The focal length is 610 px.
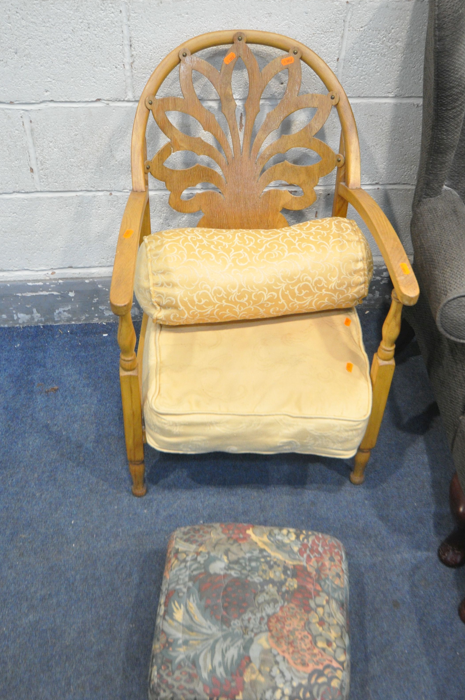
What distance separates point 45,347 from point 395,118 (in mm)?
1228

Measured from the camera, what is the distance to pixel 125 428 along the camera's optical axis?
4.44 ft

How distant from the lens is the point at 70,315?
1.97 m

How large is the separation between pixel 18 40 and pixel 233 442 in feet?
3.55

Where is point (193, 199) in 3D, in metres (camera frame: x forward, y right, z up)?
(1.53, -0.10, 0.38)

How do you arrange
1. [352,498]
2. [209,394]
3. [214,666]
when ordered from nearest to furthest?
[214,666]
[209,394]
[352,498]

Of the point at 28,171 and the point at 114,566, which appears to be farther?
the point at 28,171

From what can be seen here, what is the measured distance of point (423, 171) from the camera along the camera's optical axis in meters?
1.42

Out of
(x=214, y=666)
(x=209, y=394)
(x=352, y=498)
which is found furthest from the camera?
(x=352, y=498)

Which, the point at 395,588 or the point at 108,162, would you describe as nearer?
the point at 395,588

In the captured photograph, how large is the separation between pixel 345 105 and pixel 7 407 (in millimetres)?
1199

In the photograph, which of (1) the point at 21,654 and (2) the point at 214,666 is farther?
(1) the point at 21,654

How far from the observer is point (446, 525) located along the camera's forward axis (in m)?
1.49

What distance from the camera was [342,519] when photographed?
149 cm

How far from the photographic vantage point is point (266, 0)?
144cm

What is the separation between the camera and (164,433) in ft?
4.18

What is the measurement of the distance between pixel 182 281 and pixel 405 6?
2.93 feet

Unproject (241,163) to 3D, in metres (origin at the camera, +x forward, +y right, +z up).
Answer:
(1.51, 0.02, 0.47)

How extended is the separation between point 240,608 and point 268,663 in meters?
0.10

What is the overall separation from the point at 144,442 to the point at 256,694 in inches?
27.7

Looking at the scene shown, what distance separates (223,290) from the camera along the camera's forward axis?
1321 mm

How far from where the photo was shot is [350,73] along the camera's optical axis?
5.11ft

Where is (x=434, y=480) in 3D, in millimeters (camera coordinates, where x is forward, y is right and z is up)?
(1581, 524, -338)
